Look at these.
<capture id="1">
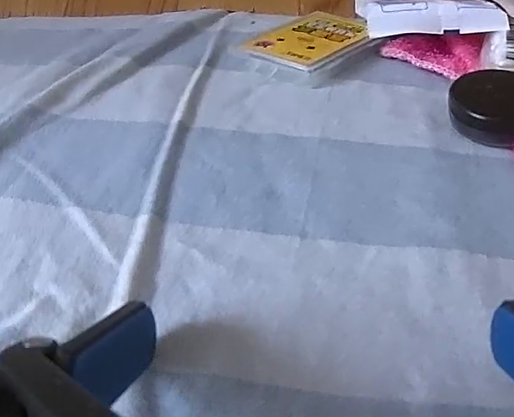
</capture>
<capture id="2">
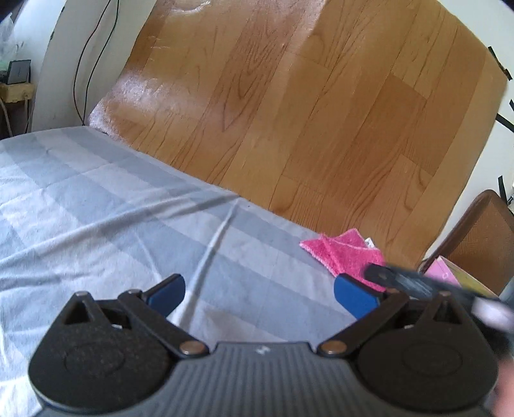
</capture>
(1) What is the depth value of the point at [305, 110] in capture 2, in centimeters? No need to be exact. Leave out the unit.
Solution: 38
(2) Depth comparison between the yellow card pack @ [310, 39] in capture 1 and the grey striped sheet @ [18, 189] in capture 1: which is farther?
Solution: yellow card pack
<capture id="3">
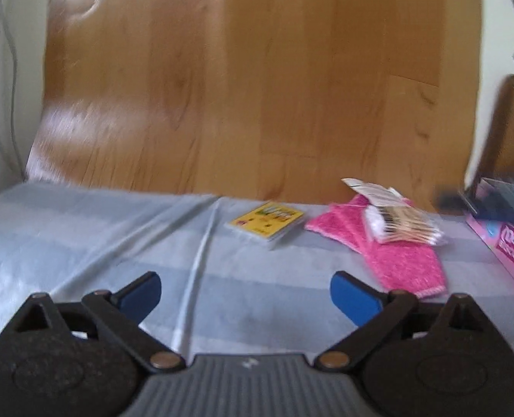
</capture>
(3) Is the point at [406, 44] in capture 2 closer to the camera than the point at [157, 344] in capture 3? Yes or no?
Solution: No.
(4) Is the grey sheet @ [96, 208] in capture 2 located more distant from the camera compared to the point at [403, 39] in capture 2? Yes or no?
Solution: No.
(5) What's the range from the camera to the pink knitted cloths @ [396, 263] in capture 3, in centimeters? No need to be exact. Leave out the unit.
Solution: 23
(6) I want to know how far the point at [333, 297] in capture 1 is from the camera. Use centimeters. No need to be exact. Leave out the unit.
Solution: 18
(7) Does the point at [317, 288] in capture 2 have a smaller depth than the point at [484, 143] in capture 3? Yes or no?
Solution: Yes.
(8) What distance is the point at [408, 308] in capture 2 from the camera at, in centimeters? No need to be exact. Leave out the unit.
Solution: 8
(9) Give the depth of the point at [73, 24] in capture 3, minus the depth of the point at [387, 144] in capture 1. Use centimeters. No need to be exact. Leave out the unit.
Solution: 9
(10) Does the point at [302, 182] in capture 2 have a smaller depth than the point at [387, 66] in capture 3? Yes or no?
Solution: No.
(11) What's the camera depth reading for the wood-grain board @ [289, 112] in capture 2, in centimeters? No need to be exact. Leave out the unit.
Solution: 39
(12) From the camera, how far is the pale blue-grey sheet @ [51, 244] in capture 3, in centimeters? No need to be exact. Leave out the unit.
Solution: 23
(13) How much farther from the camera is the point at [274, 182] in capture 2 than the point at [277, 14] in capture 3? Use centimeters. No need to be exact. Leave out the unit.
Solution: 11
